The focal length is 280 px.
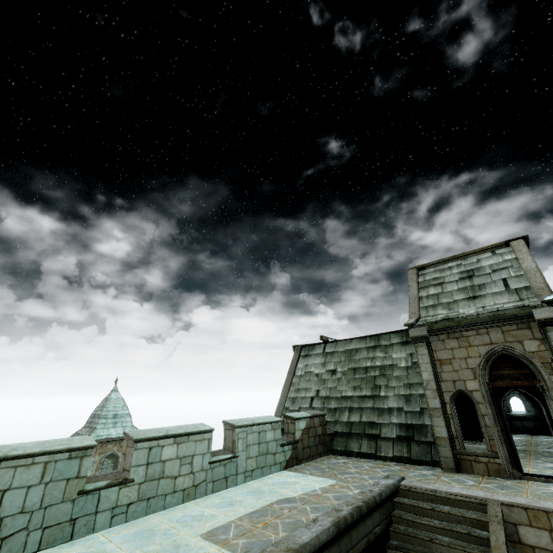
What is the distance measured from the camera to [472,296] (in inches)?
425

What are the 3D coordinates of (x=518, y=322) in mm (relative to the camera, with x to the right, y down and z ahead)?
(7951, 1516, 9070)

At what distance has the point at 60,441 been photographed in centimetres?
602

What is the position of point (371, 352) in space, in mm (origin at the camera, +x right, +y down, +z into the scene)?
(5217, 4179, 15109)

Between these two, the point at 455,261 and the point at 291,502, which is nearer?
the point at 291,502

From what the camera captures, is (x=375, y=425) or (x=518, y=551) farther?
(x=375, y=425)

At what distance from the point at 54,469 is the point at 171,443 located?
8.29 feet

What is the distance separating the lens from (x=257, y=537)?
5.37 m

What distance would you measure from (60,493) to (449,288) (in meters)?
13.8

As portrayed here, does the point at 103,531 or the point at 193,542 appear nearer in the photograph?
the point at 193,542

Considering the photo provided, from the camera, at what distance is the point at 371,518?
6.82 m

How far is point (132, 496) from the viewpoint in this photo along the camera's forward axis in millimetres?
6391

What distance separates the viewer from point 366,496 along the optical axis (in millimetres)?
7023

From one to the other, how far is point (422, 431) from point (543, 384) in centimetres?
448

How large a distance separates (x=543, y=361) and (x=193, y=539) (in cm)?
1056

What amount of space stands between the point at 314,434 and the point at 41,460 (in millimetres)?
9460

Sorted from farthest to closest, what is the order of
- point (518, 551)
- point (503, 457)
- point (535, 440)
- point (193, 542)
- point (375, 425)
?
point (535, 440)
point (375, 425)
point (503, 457)
point (518, 551)
point (193, 542)

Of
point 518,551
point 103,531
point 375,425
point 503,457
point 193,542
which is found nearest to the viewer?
point 193,542

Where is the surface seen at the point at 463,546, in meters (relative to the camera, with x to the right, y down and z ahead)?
(4.27, 6.16, 6.31)

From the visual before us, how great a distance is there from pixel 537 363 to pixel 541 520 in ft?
13.7

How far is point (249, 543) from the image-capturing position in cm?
516

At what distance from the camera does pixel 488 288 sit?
35.0 ft

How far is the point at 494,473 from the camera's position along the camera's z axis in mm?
8477
